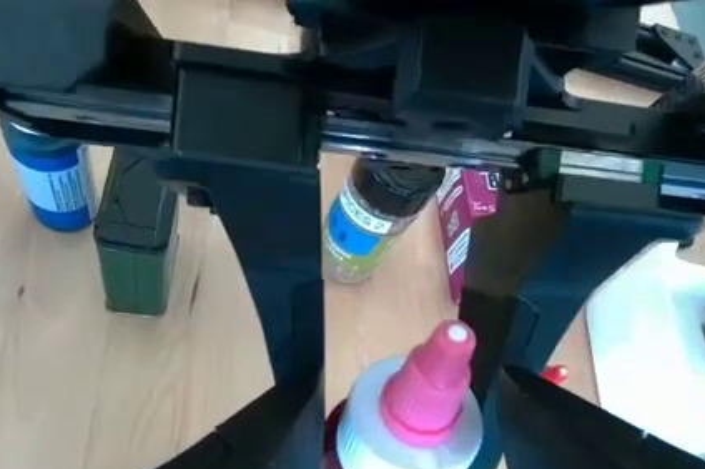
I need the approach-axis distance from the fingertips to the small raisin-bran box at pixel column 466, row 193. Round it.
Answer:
~11 inches.
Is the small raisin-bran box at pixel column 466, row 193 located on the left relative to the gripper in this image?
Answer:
No.
